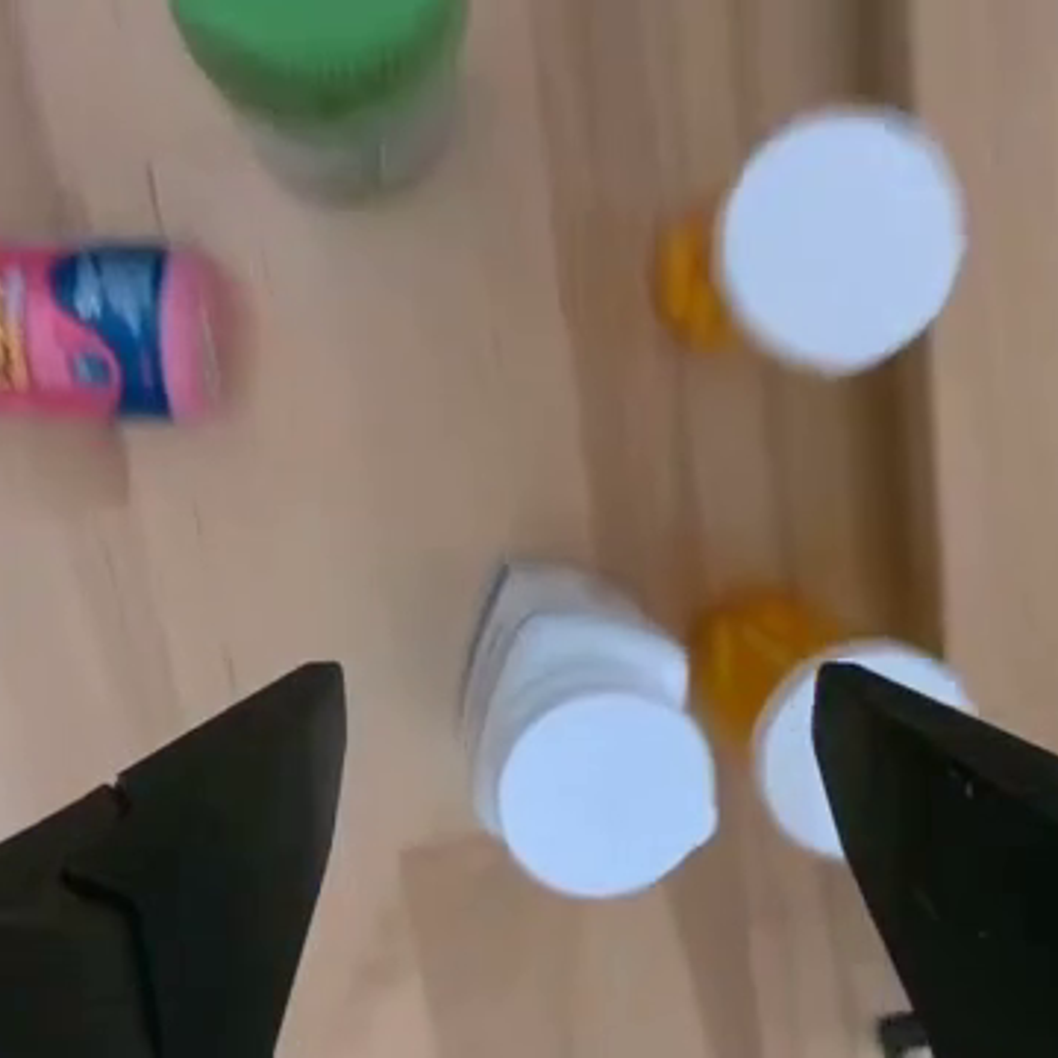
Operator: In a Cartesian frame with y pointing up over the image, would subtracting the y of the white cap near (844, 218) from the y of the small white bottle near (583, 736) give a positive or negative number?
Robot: negative
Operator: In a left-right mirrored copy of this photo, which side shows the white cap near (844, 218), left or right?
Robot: left
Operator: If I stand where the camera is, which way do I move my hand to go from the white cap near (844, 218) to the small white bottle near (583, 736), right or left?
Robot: left
